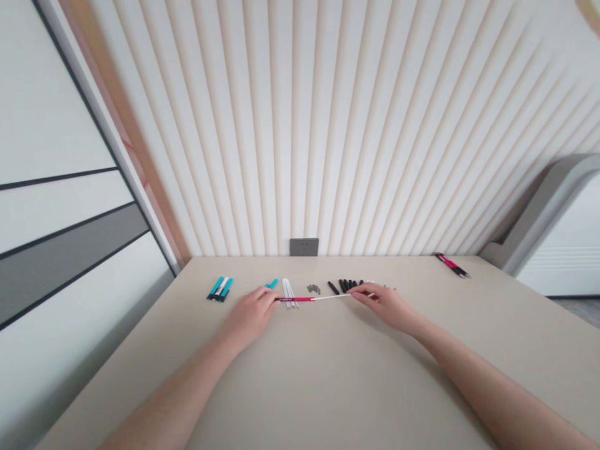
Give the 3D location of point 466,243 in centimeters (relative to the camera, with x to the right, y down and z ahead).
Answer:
(55.3, 8.2, 67.9)

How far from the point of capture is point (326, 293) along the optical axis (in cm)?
48.5

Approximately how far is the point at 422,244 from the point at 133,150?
33.28 inches

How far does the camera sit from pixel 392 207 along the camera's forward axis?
1.833 ft

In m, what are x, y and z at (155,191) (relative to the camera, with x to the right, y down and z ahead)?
(-0.359, -0.111, 0.478)

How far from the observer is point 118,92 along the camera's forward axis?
1.119ft

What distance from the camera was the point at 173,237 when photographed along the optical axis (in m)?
0.57

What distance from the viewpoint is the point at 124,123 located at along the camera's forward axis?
0.38 meters

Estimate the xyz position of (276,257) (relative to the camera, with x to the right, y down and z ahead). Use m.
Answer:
(-0.078, 0.141, 0.643)

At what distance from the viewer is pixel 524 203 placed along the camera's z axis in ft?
1.90

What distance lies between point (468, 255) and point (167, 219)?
38.73 inches

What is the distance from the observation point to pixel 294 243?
60.7 cm

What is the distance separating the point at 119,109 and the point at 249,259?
54.3 centimetres

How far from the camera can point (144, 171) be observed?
441mm

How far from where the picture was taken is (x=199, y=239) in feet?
1.92
